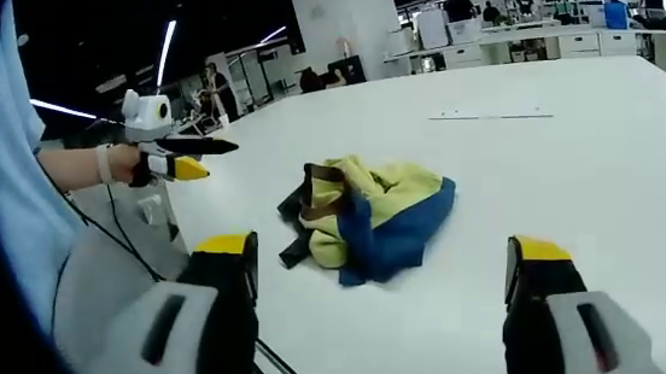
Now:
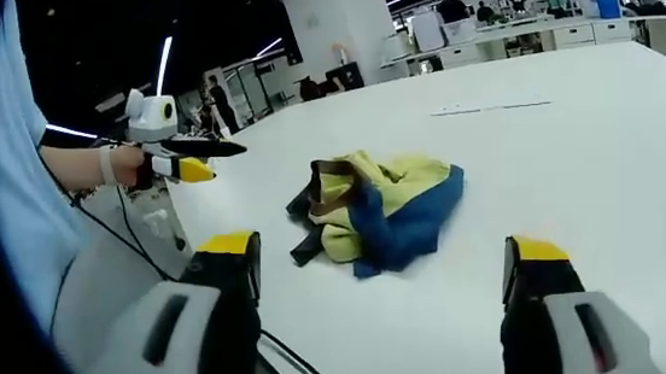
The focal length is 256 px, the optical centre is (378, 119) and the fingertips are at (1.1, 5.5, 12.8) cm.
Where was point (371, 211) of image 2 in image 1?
[359, 221]
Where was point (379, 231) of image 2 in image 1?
[366, 241]
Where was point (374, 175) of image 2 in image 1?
[365, 184]
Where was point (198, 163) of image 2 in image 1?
[192, 161]
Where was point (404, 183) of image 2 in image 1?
[394, 194]
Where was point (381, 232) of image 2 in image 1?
[368, 242]
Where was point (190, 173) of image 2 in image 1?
[184, 171]
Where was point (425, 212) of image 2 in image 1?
[412, 226]
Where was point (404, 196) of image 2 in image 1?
[393, 207]
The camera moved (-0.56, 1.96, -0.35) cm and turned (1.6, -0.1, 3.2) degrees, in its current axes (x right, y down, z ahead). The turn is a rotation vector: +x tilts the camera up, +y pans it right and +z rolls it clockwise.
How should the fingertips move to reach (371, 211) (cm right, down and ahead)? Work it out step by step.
In image 1: (359, 221)
Lens distortion: too large to triangulate
Depth by eye ≈ 24.4 cm
Right of the camera ≈ -0.7 cm
Down from the camera ≈ 9.2 cm
Offset = (right, down, depth) − fingertips = (-0.7, 9.2, 24.4) − (1.1, 5.5, 12.8) = (-1.8, 3.7, 11.6) cm
Between the fingers? no
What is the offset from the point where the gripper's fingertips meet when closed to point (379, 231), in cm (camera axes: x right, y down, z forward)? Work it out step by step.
In image 1: (366, 241)
Lens distortion: too large to triangulate
Depth by eye ≈ 23.0 cm
Right of the camera ≈ 0.1 cm
Down from the camera ≈ 10.7 cm
Offset = (right, down, depth) − fingertips = (0.1, 10.7, 23.0) − (1.1, 5.5, 12.8) = (-1.0, 5.2, 10.2) cm
Between the fingers? no
